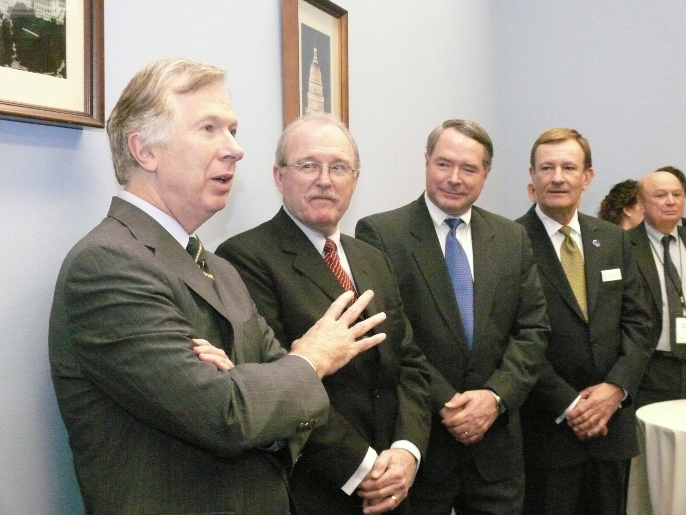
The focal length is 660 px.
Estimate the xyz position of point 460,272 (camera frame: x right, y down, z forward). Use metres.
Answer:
(0.42, 0.05, 2.40)

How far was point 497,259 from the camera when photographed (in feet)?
8.00

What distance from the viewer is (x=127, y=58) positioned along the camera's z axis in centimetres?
171

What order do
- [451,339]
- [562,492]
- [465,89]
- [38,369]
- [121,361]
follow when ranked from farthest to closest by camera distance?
[465,89] > [562,492] > [451,339] > [38,369] > [121,361]

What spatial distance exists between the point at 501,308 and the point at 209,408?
145 cm

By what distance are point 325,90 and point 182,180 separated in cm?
130

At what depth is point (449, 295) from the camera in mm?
2338

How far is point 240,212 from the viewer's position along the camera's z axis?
2.21m

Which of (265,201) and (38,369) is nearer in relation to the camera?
(38,369)

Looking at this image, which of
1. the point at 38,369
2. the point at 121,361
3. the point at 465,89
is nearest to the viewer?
the point at 121,361

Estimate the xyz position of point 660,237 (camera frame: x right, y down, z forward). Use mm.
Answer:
(1702, -106, 3559)

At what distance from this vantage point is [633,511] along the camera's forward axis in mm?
3221

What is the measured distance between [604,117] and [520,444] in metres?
2.92

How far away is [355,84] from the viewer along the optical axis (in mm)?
2855

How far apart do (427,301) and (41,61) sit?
1.43 metres

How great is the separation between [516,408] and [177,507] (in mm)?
1471

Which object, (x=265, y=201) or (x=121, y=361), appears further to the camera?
(x=265, y=201)

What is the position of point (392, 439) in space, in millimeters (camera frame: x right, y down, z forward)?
(146, 539, 1972)

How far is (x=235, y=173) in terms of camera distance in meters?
2.18

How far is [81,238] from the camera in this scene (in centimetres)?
152

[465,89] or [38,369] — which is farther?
[465,89]

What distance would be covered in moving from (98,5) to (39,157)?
38cm

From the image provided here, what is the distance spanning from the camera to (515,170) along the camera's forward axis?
476 cm
